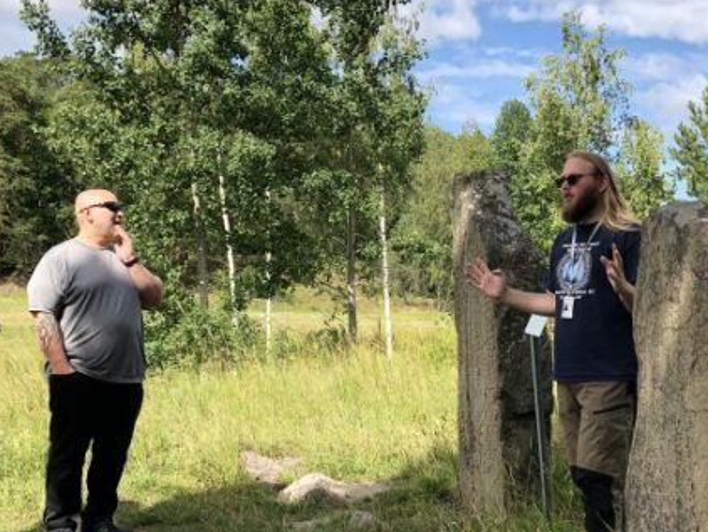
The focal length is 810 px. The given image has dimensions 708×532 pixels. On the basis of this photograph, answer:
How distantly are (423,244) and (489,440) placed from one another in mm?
10007

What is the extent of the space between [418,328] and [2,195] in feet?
87.0

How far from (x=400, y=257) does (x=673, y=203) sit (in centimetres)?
1248

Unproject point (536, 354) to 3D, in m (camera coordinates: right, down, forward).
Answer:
(1.21, 0.59, 5.34)

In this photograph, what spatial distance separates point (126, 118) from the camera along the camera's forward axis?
13827mm

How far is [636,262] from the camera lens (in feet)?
12.4

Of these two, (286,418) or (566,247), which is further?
(286,418)

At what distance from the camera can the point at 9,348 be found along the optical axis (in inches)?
596

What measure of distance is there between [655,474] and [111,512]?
3654 mm

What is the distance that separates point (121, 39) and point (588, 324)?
11530mm

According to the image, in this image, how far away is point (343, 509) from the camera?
19.2 feet

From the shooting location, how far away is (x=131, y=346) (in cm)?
524

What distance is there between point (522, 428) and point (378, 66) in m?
10.6

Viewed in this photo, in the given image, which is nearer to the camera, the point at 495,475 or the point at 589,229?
the point at 589,229

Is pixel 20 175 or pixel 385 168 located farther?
pixel 20 175

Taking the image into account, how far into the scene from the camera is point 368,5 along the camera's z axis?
14.6m

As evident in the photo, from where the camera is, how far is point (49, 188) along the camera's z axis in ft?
129

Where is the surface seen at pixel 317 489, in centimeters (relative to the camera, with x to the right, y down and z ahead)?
(-28, 172, 616)

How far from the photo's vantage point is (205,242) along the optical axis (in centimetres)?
1409

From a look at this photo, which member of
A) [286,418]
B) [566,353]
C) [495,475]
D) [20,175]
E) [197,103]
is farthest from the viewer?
[20,175]

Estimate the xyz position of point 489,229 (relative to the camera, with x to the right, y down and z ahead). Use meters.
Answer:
(0.94, -0.25, 5.65)

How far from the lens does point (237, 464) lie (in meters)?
7.13

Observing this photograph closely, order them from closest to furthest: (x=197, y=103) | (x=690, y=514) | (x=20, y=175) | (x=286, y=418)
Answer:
(x=690, y=514) → (x=286, y=418) → (x=197, y=103) → (x=20, y=175)
